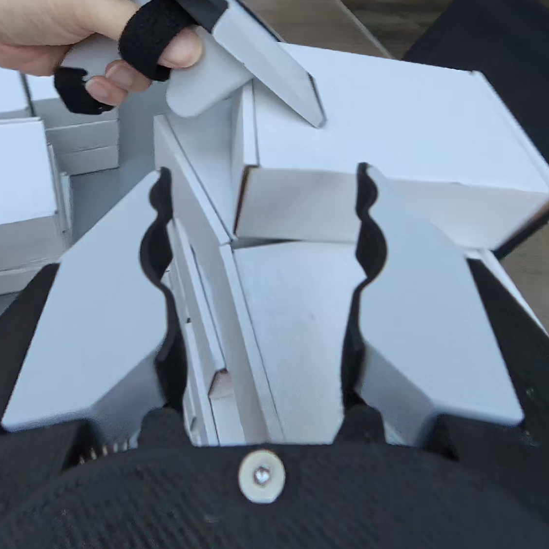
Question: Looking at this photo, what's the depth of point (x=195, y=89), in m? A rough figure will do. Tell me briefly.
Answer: 0.18 meters.

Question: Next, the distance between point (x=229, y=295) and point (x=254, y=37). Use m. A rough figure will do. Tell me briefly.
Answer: Looks like 0.12 meters.

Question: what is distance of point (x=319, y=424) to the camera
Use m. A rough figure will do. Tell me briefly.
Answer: Its depth is about 0.17 meters.

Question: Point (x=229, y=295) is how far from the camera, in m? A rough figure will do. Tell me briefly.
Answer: Depth: 0.19 meters.

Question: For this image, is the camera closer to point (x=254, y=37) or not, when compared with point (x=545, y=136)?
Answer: Yes.

